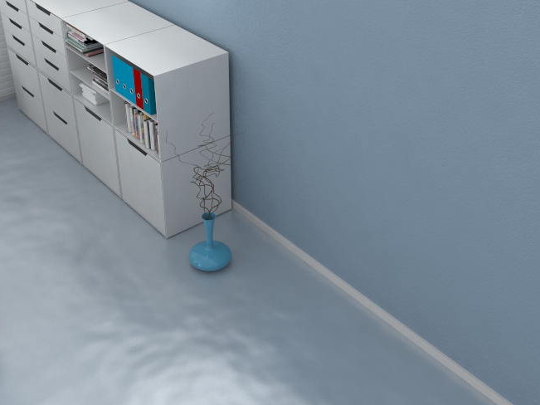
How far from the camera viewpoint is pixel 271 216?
15.4 feet

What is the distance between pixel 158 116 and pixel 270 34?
799mm

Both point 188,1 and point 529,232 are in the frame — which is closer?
point 529,232

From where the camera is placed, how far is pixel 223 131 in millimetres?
4606

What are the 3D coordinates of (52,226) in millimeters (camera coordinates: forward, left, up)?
(4809, 1432, -156)

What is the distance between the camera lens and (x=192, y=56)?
4.27 meters

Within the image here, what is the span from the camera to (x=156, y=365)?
12.6ft

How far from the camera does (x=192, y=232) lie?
4.77 meters

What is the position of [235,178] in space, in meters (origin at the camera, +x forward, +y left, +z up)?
(4.87, 0.23, 0.16)

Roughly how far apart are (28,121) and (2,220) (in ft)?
4.52

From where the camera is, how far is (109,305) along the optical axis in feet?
13.8

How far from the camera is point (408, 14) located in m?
3.21

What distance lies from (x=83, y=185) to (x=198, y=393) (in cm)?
209

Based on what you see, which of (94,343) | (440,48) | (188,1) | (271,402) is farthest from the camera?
(188,1)

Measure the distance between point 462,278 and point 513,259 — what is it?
1.14 ft

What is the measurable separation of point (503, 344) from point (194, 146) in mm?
2098

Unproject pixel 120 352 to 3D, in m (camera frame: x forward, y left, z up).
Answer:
(3.91, 0.79, -0.79)

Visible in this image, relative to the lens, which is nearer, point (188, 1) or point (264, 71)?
point (264, 71)

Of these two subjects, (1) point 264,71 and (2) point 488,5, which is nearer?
(2) point 488,5

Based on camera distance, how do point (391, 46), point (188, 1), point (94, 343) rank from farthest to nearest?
point (188, 1)
point (94, 343)
point (391, 46)

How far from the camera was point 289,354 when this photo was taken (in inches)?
154

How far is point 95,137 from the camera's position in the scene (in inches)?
198

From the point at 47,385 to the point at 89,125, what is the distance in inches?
77.8
